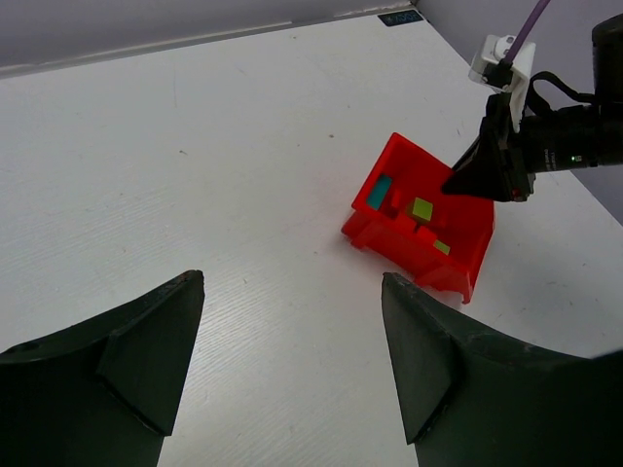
### how much to nudge the hand left or right for the tray at (458, 277)
A: right by 173 millimetres
B: left by 173 millimetres
A

### Robot self-check: advance 120 millimetres in gripper direction; still short of the tray at (458, 277)?
A: Yes
B: No
A

